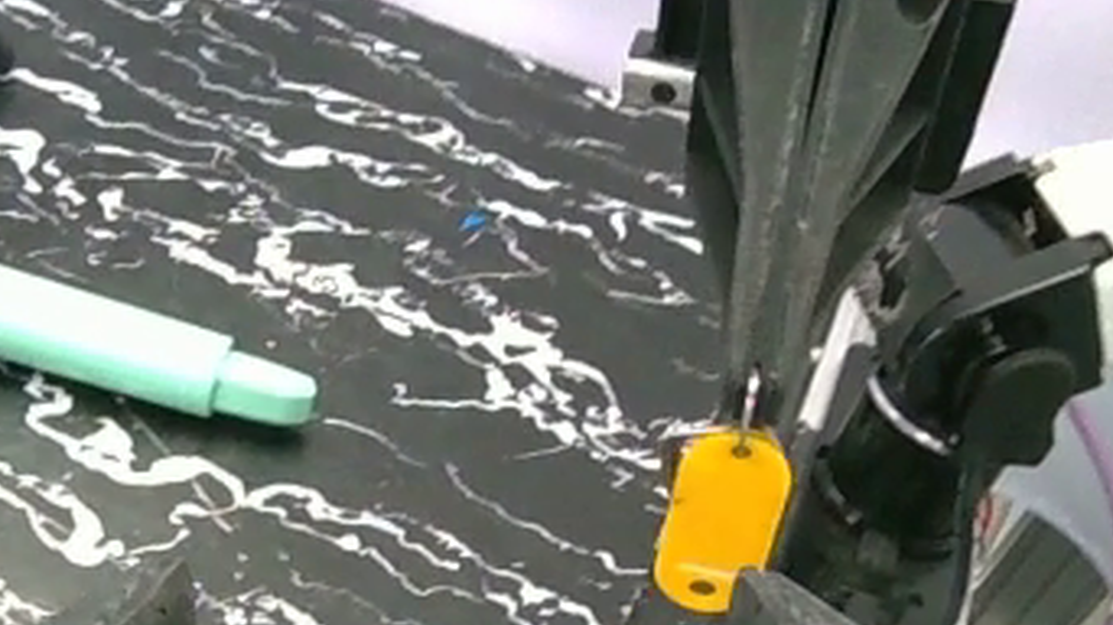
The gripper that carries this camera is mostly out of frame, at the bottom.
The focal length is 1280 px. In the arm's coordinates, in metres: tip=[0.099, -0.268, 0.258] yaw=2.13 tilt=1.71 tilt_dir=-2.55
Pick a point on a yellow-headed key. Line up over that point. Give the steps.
Yellow-headed key: at (720, 525)
Going straight down, the gripper lands: below the picture
Offset right in the picture: about 0.065 m
Offset up in the picture: about 0.080 m
Picture right, in the arm's axes = (cos(yaw), sin(yaw)) = (cos(2.13), sin(2.13)) = (-0.531, 0.848)
Picture up, in the arm's axes = (-sin(yaw), cos(yaw)) = (-0.848, -0.531)
Move = offset right * picture right + offset up * picture up = 0.065 * (-0.531, 0.848) + 0.080 * (-0.848, -0.531) = (-0.102, 0.013) m
New position = tip + move = (0.099, -0.268) + (-0.102, 0.013) = (-0.003, -0.255) m
Length of the move = sqrt((-0.102)^2 + 0.013^2) = 0.103 m
Lined up to begin with (within 0.02 m)? 0.103 >= 0.02, so no
